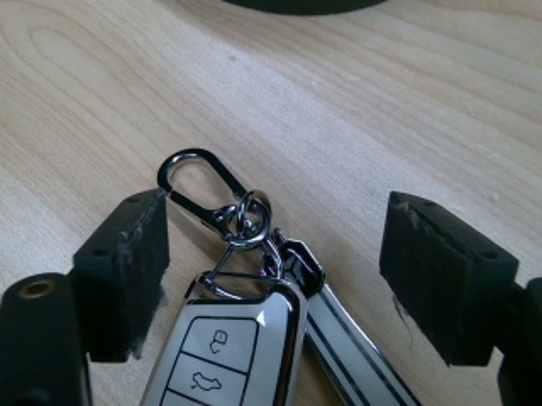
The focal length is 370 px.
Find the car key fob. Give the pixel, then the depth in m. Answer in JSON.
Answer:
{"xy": [239, 356], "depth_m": 0.091}

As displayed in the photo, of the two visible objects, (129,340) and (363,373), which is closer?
(129,340)

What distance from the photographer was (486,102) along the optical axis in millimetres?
139

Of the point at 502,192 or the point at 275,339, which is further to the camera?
the point at 502,192

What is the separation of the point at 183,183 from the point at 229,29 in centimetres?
6.4

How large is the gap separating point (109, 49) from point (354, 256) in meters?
0.119

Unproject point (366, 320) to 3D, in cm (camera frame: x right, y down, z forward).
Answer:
(3.0, 3.7, 11.9)

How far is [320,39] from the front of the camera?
0.467ft

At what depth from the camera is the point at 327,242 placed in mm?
124

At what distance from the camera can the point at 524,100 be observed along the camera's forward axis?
0.140 m

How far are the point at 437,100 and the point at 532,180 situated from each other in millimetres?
42

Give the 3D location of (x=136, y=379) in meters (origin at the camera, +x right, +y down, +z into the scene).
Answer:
(-0.042, 0.055, 0.110)

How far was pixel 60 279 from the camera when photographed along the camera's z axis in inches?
2.53

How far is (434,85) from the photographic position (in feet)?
0.458

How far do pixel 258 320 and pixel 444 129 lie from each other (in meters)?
0.096

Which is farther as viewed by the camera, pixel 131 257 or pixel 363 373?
pixel 363 373

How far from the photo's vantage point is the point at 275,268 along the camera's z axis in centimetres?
11.5

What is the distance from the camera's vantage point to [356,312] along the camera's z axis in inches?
4.70
